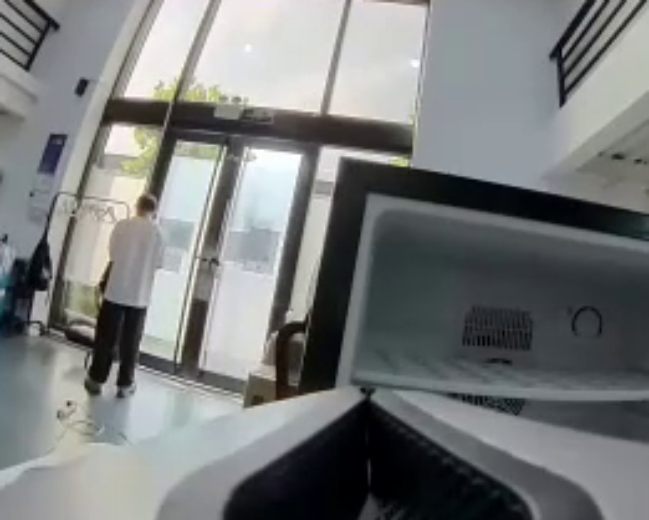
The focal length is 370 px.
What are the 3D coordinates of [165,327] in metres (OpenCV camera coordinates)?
(-1.553, 0.676, 3.596)

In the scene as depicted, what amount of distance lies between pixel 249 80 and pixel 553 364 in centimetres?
391.6

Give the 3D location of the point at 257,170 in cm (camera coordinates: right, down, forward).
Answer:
(-66.4, -86.2, 356.7)

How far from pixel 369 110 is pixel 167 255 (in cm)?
244.7

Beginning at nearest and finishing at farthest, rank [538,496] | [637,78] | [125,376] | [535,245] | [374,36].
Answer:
[538,496], [535,245], [637,78], [125,376], [374,36]

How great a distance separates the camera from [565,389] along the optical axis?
0.25 m

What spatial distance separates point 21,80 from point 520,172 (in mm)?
5287

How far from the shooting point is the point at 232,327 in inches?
138.34

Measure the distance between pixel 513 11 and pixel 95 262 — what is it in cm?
508.0

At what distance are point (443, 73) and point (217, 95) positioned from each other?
91.00 inches

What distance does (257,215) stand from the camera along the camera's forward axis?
3.54m

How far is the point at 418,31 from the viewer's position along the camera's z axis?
11.229 feet

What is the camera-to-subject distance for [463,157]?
9.793 ft

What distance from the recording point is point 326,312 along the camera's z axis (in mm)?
224

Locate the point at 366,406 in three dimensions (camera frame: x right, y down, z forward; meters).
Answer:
(0.012, 0.042, 0.106)

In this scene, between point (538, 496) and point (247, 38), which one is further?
point (247, 38)

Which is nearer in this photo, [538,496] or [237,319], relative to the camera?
[538,496]

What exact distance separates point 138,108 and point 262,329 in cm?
274.0

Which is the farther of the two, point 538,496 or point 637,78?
point 637,78

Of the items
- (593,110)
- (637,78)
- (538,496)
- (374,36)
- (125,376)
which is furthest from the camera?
(374,36)

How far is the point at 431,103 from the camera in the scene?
3.06 meters

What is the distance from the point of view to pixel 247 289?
3512mm

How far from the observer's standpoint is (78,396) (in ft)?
8.05
